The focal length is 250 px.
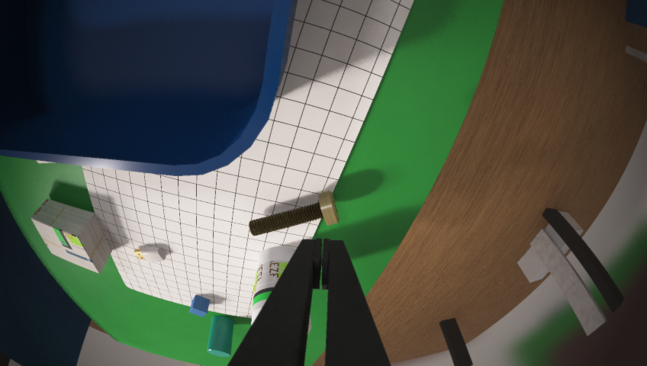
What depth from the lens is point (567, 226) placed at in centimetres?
135.3

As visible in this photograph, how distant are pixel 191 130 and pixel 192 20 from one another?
0.061 m

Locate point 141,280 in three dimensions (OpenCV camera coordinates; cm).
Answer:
(-22.0, 11.7, 22.3)

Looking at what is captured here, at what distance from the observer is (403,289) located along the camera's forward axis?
1.866 metres

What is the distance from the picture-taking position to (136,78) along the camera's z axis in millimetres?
107

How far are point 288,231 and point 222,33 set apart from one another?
0.147 m

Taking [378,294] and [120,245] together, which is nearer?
[120,245]

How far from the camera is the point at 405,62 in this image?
12.6cm

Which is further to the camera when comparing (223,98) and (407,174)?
(407,174)

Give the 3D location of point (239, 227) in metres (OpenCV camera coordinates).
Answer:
(-0.066, 0.035, 0.184)

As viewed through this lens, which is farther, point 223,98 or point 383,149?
point 383,149

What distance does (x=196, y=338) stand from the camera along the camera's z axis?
33.8 centimetres

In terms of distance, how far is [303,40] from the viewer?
114 mm

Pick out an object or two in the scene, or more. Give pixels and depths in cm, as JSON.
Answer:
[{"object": "bolt", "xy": [297, 216], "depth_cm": 16.2}, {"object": "box", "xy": [72, 234], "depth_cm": 13.3}, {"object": "USB stick", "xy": [150, 254], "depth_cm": 18.4}, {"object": "block", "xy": [199, 306], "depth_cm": 23.3}, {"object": "cylinder", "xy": [220, 336], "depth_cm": 25.3}]

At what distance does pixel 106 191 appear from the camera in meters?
0.151

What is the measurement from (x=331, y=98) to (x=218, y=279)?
8.10 inches

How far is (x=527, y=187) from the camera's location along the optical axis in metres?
1.361

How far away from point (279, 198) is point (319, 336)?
290 mm
